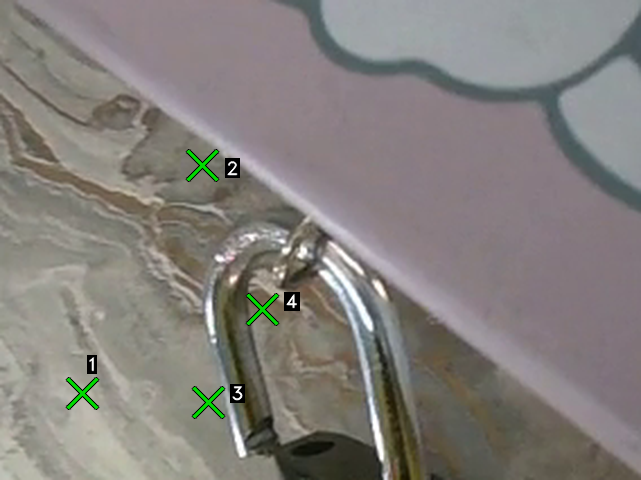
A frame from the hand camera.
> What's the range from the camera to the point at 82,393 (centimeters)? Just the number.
14.7
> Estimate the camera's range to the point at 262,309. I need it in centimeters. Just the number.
13.7
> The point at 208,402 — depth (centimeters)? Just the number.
13.7
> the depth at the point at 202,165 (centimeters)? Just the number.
14.9
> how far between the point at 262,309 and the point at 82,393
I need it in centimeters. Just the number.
3.4
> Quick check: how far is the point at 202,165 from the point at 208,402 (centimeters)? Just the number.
3.9
